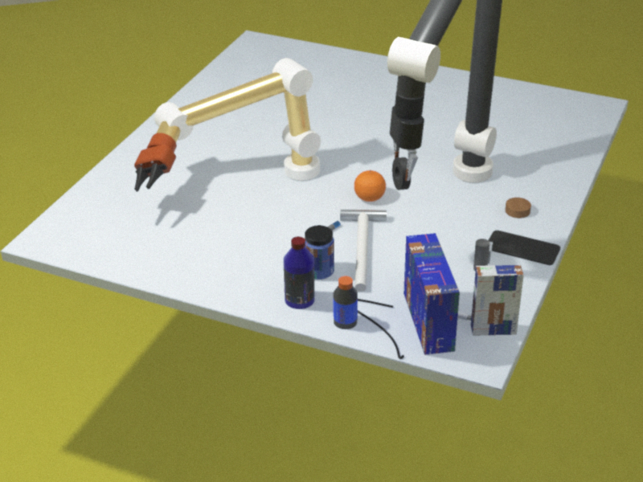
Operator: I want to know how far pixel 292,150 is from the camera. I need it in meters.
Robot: 2.80
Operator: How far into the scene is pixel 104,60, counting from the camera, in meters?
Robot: 4.92
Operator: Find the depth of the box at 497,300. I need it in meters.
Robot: 2.27
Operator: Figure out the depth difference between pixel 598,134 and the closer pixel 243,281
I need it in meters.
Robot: 0.50
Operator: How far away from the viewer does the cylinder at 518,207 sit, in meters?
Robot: 2.67
